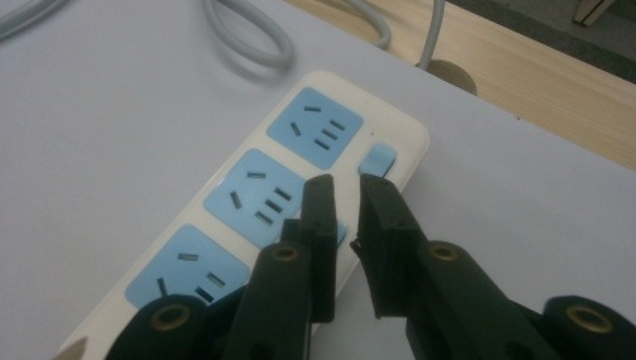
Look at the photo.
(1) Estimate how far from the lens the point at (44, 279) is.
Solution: 5.8in
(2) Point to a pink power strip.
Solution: This image doesn't seem to have a pink power strip in it.
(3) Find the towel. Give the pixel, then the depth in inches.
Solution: No towel in view, so I can't say.
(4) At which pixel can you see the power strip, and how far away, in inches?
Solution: (248, 218), 5.2in
